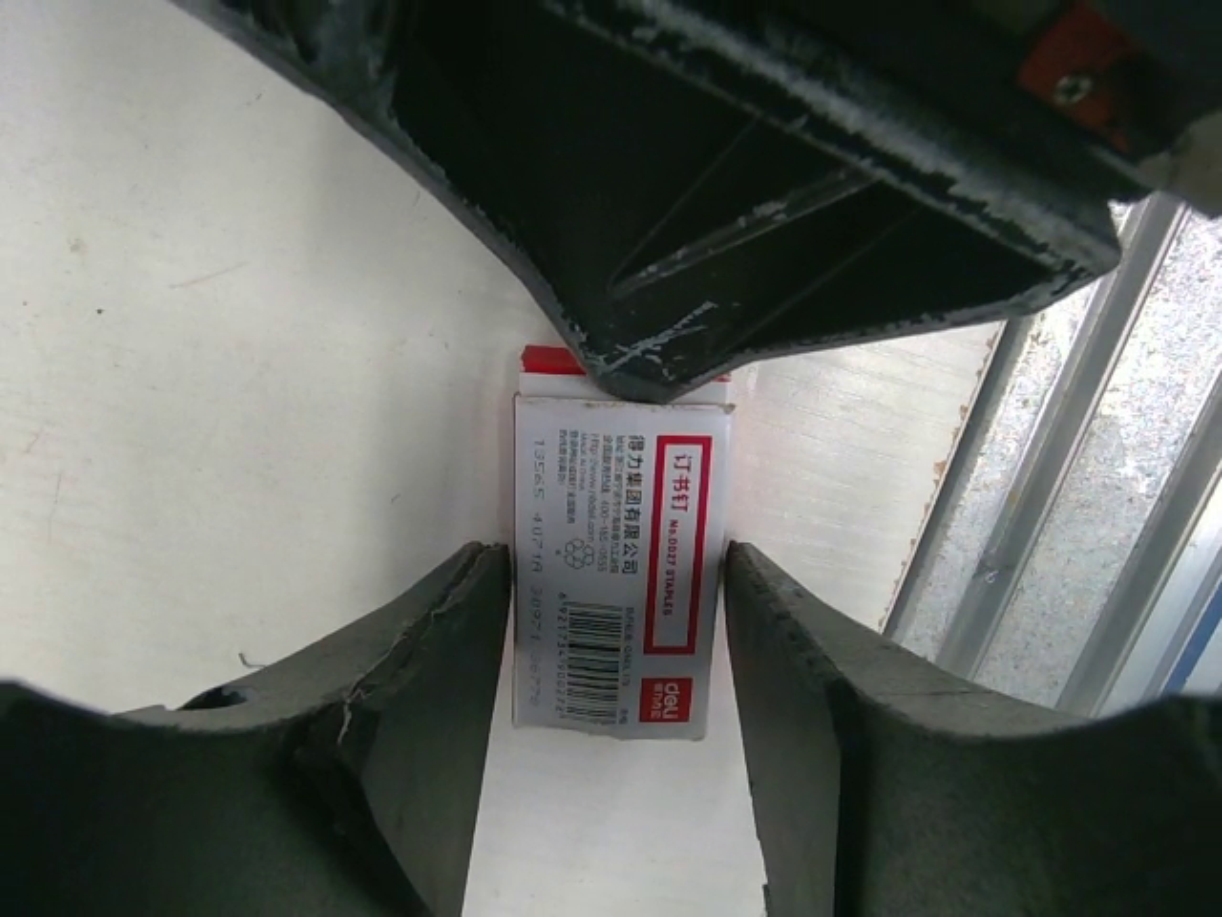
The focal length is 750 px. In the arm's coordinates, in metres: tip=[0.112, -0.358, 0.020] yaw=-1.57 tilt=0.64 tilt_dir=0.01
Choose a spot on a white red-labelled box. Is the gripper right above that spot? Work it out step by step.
White red-labelled box: at (621, 482)
Where the gripper would land: (612, 556)
Error right in the image ~ 0.002 m
Error up in the image ~ 0.019 m
Image right, in the arm's axes = (cos(yaw), sin(yaw)) = (cos(-1.57), sin(-1.57)) = (0.001, -1.000)
Image up, in the arm's axes = (-sin(yaw), cos(yaw)) = (1.000, 0.001)
Move = error right * image right + error up * image up = 0.002 * (0.001, -1.000) + 0.019 * (1.000, 0.001) = (0.019, -0.002) m
Goal = tip + move = (0.112, -0.358) + (0.019, -0.002) = (0.131, -0.360) m
Distance to move = sqrt(0.019**2 + (-0.002)**2) = 0.019 m
Lined up (within 0.02 m)? 0.019 < 0.02, so yes
